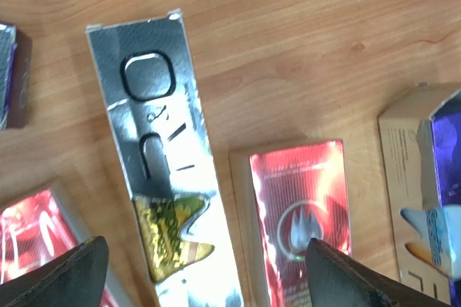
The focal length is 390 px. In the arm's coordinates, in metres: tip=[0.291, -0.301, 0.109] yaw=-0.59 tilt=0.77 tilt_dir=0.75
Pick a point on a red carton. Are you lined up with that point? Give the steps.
Red carton: at (297, 214)
Where the gripper would land if it went straight down: (183, 222)
Offset right in the image ≈ 0.065 m
Offset up in the image ≈ 0.002 m
Image right, in the arm's axes = (cos(yaw), sin(yaw)) = (cos(-0.59), sin(-0.59)) = (0.831, -0.556)
Image up, in the arm's axes = (-sin(yaw), cos(yaw)) = (0.556, 0.831)
Move = offset right · image right + offset up · image up = 0.065 · (0.831, -0.556) + 0.002 · (0.556, 0.831) = (0.055, -0.034) m
New position = tip + move = (0.291, -0.301) + (0.055, -0.034) = (0.346, -0.335) m
Distance to move = √(0.055² + (-0.034)²) = 0.065 m
Lined up (within 0.02 m)? 0.065 ≥ 0.02, so no
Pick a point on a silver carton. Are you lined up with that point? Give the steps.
Silver carton: at (161, 142)
Where the gripper would land if it went straight down: (183, 222)
Offset right in the image ≈ -0.011 m
Offset up in the image ≈ 0.042 m
Image right, in the arm's axes = (cos(yaw), sin(yaw)) = (cos(-0.59), sin(-0.59)) = (0.831, -0.556)
Image up, in the arm's axes = (-sin(yaw), cos(yaw)) = (0.556, 0.831)
Move = offset right · image right + offset up · image up = -0.011 · (0.831, -0.556) + 0.042 · (0.556, 0.831) = (0.014, 0.041) m
New position = tip + move = (0.291, -0.301) + (0.014, 0.041) = (0.305, -0.260) m
Distance to move = √(0.014² + 0.041²) = 0.043 m
Lined up (within 0.02 m)? 0.043 ≥ 0.02, so no
